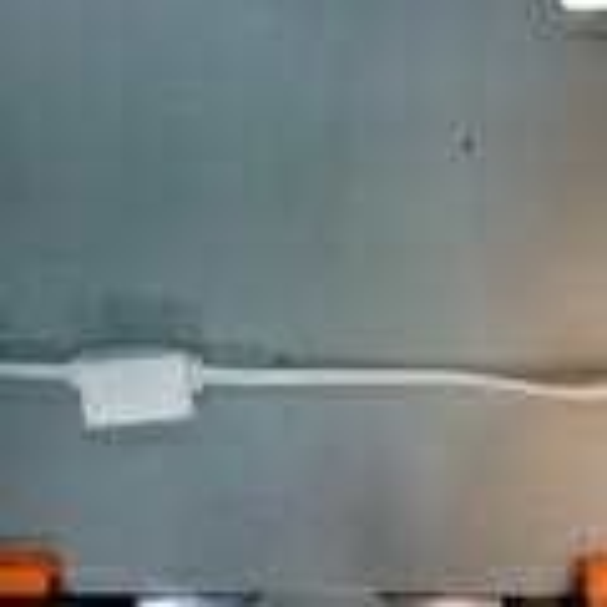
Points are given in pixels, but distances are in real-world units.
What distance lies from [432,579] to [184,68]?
0.266 m

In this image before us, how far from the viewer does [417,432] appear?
14.06 inches

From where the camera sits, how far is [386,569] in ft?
1.261

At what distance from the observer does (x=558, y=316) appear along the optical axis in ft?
1.096

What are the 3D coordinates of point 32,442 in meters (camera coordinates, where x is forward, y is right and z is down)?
(0.359, -0.137, 0.053)

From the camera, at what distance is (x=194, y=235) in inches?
12.63

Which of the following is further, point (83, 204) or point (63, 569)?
point (63, 569)

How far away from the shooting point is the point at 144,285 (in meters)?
0.329

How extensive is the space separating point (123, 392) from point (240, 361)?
0.170 ft

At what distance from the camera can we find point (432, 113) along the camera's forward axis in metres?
0.302

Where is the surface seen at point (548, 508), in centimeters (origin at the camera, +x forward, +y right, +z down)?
(37.1, 10.6, 8.7)

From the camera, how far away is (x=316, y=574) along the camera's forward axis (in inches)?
15.17

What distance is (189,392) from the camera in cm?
32.9

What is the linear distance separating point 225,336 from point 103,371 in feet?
0.175

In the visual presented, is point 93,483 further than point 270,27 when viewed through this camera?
Yes

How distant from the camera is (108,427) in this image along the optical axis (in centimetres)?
35.6

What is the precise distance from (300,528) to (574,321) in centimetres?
16.3

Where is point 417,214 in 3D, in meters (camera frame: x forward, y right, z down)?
(0.317, 0.037, -0.047)

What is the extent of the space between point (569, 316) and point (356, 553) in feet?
0.510

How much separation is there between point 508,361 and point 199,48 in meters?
0.184

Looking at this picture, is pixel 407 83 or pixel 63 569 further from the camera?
pixel 63 569
